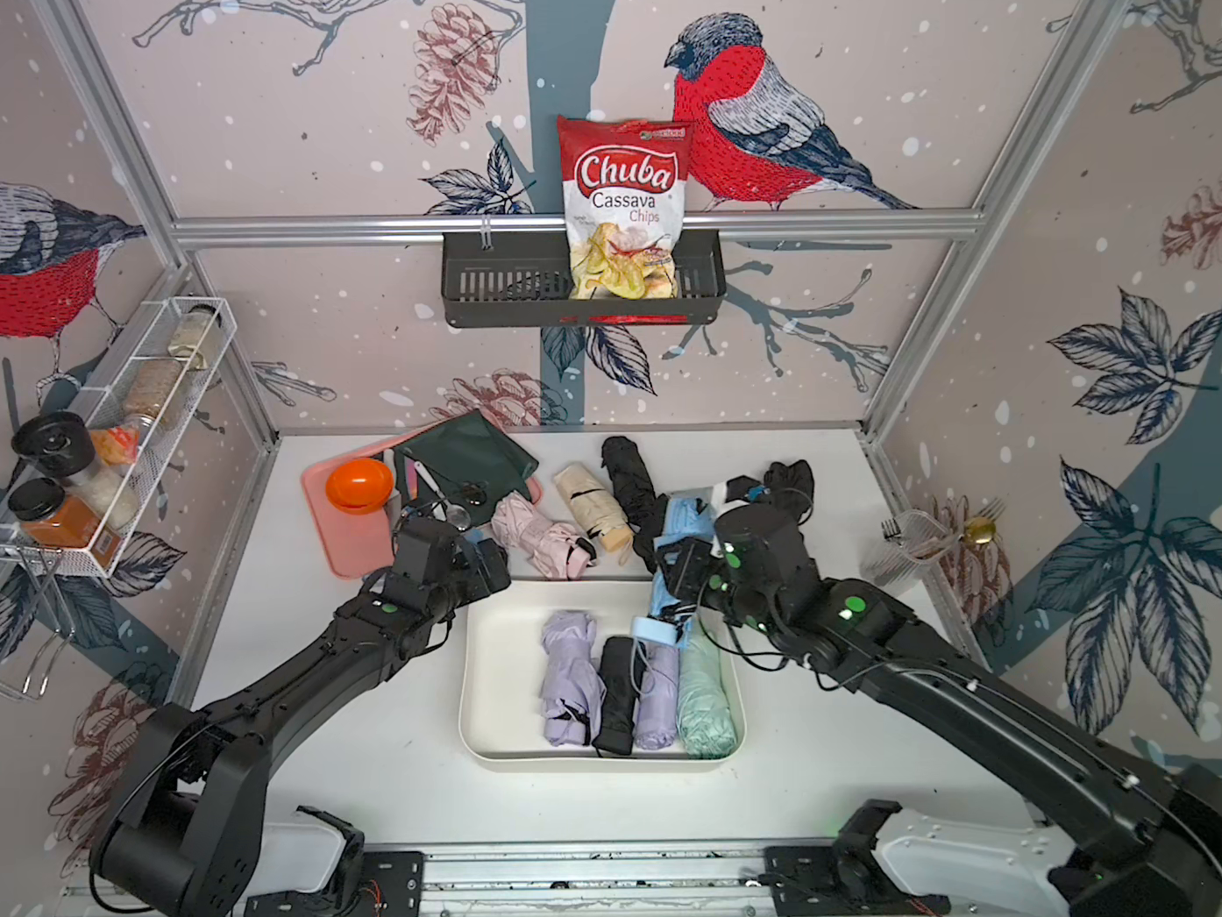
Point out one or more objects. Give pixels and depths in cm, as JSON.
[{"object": "dark green cloth pouch", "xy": [469, 451], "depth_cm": 119.6}, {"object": "clear cutlery holder", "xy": [915, 547], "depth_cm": 98.4}, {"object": "orange bowl", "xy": [359, 486], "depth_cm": 109.1}, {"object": "pink plastic tray", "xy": [350, 542], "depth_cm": 107.6}]
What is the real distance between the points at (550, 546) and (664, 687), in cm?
27.4
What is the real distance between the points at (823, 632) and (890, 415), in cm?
86.6
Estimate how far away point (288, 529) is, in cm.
108.5
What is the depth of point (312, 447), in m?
1.23
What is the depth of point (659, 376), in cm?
121.4
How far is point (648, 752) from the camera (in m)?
0.84
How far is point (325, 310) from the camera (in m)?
1.09
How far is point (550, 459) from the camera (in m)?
1.17
